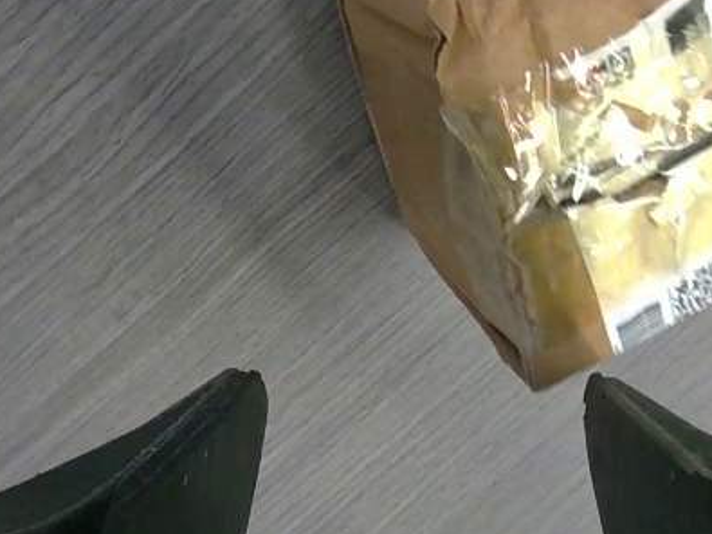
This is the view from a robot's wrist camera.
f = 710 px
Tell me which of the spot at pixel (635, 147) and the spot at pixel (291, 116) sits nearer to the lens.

The spot at pixel (635, 147).

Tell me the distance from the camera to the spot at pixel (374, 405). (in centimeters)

Approx. 23.0 centimetres.

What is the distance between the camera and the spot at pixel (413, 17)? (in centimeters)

Approx. 11.0 centimetres.

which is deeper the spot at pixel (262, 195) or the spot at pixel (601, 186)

The spot at pixel (262, 195).

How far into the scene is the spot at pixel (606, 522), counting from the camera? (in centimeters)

Approx. 12.3 centimetres.

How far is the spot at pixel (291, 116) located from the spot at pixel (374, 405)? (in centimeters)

Approx. 9.5 centimetres.

